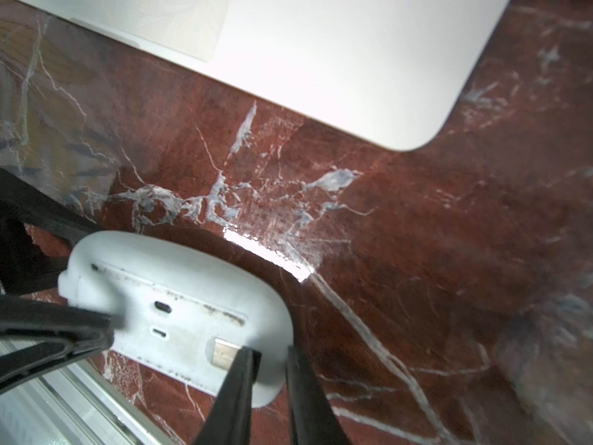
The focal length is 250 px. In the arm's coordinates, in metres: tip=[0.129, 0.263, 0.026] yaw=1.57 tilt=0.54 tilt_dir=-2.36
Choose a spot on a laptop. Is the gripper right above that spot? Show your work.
Laptop: pixel (370, 65)
Where the gripper would land: (270, 361)
Error right in the picture ≈ 0.031 m
Error up in the picture ≈ 0.096 m
Picture right, in the arm's axes = (cos(yaw), sin(yaw)) = (cos(1.57), sin(1.57)) = (0.001, 1.000)
Picture up, in the arm's axes = (-sin(yaw), cos(yaw)) = (-1.000, 0.001)
Move = error right × picture right + error up × picture up = 0.031 × (0.001, 1.000) + 0.096 × (-1.000, 0.001) = (-0.096, 0.031) m
Target = tip + move = (0.129, 0.263) + (-0.096, 0.031) = (0.033, 0.294) m
Distance to move = √((-0.096)² + 0.031²) = 0.101 m
Lined up (within 0.02 m)? 0.101 ≥ 0.02, so no
